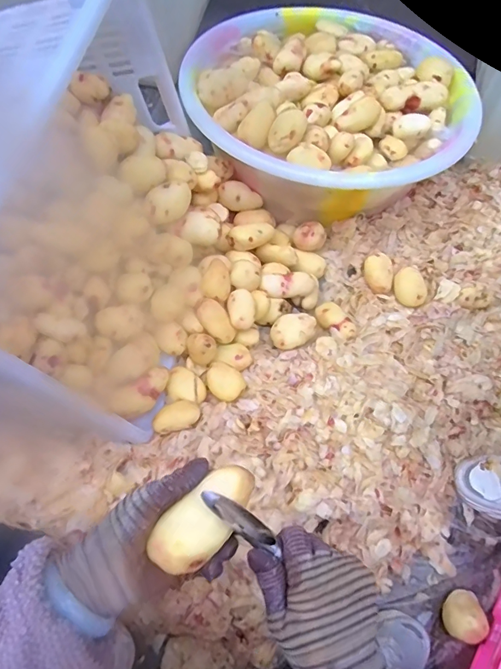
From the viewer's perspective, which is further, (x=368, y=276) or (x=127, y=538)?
(x=368, y=276)

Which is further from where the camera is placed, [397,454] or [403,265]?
[403,265]

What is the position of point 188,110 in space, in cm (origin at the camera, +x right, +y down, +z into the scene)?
(-13.1, -47.3, 90.3)

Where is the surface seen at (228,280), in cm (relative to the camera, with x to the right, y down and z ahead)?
(-4.3, -10.5, 82.4)

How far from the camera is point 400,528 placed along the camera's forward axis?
26.32 inches

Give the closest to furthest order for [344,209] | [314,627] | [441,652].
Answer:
[314,627] < [441,652] < [344,209]

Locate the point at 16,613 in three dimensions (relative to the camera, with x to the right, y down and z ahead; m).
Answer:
(-0.156, 0.186, 0.284)

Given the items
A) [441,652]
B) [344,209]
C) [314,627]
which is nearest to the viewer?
[314,627]

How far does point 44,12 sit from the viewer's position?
662 mm

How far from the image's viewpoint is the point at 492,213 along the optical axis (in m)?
0.922

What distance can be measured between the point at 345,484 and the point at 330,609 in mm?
342

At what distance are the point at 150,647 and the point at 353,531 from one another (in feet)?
1.130

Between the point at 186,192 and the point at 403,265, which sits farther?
the point at 403,265

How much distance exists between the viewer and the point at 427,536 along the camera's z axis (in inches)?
26.20

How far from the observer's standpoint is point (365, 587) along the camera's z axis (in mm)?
325

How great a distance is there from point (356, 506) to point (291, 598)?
0.360m

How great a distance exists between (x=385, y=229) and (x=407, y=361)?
34.1 cm

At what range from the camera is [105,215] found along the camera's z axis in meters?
0.717

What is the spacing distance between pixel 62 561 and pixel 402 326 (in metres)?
0.715

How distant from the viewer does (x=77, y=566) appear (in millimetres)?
316

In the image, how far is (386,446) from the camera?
688mm

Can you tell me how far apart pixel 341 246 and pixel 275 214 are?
0.172 metres

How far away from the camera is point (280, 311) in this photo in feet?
2.885
